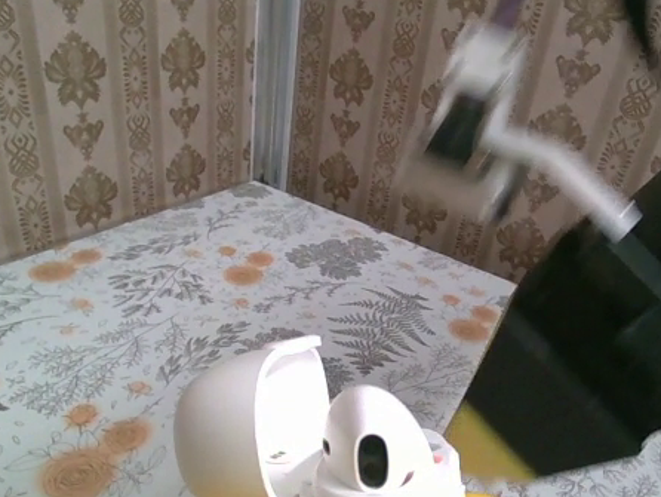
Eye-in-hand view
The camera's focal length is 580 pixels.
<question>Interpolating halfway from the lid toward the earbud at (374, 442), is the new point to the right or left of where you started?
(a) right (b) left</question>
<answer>(a) right</answer>
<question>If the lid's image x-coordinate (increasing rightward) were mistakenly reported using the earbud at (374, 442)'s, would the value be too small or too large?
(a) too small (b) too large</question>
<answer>(b) too large</answer>
